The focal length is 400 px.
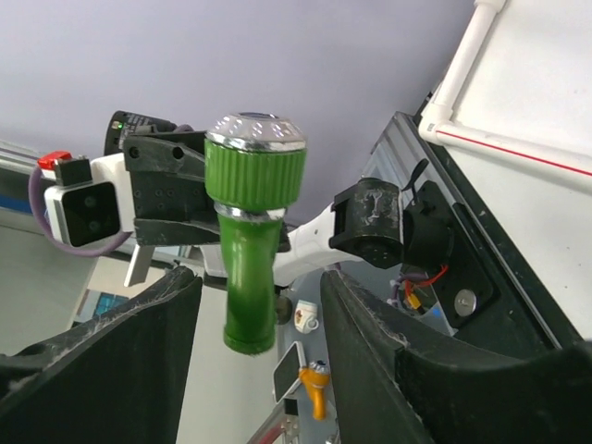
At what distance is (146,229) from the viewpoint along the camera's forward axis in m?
0.266

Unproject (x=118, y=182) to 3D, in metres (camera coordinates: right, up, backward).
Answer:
(-0.126, 0.028, -0.274)

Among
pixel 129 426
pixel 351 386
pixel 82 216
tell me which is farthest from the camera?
pixel 82 216

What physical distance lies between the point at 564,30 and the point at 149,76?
0.536m

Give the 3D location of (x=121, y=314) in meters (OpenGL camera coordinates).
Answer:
(-0.039, -0.021, -0.087)

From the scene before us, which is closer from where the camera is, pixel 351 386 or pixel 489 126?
pixel 351 386

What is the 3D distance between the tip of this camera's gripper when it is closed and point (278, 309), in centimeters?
78.2

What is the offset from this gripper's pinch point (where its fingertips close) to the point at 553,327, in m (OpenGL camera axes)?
(0.234, -0.074, -0.208)

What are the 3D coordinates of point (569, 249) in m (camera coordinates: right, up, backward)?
(0.235, -0.024, -0.359)

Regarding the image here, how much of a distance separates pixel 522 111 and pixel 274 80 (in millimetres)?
352

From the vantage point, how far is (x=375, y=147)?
739 mm

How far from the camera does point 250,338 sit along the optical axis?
14.5cm

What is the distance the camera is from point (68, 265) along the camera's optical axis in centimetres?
302.1

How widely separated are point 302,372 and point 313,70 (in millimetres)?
522

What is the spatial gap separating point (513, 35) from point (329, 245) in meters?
0.329

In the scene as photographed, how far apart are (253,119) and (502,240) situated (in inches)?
14.69

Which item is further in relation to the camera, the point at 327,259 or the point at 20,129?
the point at 20,129

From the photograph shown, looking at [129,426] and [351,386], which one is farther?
[351,386]

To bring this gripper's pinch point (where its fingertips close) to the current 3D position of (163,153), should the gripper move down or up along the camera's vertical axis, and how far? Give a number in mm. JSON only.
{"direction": "up", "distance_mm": 61}

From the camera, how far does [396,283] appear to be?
570 millimetres

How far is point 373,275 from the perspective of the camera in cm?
64.5

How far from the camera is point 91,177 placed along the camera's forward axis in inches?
10.73

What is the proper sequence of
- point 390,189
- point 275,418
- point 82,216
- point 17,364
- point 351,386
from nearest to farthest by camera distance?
point 17,364 < point 351,386 < point 82,216 < point 390,189 < point 275,418

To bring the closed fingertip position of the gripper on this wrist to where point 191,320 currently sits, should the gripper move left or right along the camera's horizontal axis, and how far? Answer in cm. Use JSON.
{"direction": "left", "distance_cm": 2.1}

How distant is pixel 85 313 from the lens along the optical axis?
113.87 inches

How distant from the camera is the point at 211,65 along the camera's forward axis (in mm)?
605

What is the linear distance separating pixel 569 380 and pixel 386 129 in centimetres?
71.4
